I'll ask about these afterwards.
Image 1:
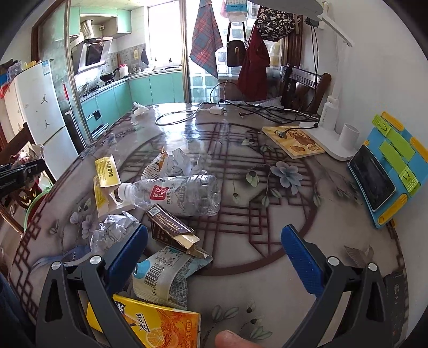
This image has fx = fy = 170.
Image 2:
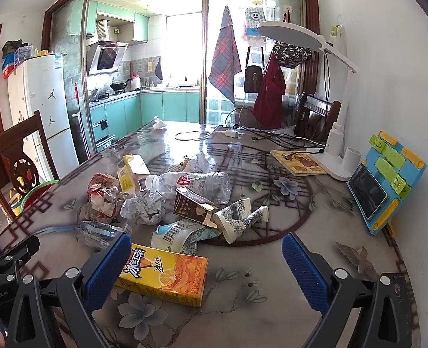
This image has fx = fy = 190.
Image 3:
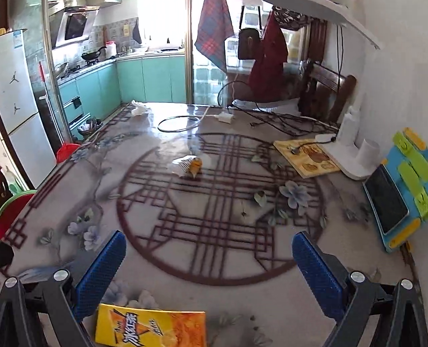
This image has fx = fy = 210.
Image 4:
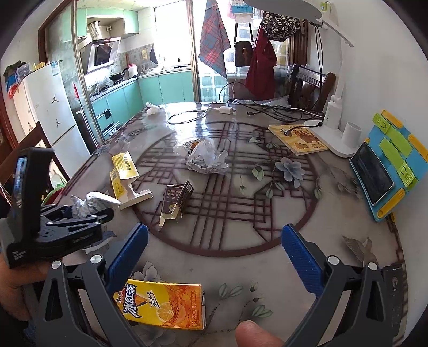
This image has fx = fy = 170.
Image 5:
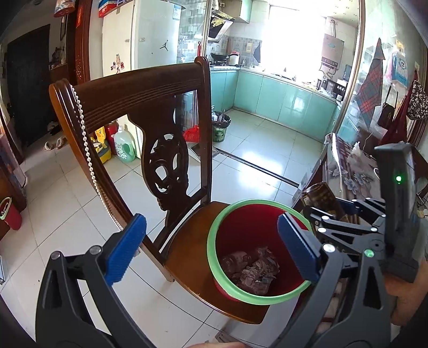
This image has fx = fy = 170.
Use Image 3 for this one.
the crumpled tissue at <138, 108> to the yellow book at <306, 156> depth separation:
18.0 cm
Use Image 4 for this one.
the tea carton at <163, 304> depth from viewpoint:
13.7 cm
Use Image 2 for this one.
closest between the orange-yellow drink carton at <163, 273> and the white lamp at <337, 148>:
the orange-yellow drink carton
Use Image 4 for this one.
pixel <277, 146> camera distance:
40.4 cm
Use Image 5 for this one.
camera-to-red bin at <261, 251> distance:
43.1 cm
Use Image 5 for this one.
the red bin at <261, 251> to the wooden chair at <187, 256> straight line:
23.6 cm
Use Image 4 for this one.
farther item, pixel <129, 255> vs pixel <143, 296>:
pixel <143, 296>
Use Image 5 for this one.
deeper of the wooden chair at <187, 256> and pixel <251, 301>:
the wooden chair at <187, 256>
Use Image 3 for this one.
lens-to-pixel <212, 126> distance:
62.1 cm
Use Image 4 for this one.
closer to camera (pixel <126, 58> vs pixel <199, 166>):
pixel <199, 166>
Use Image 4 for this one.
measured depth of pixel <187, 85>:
231.7 cm
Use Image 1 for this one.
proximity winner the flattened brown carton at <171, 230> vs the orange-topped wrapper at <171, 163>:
the flattened brown carton
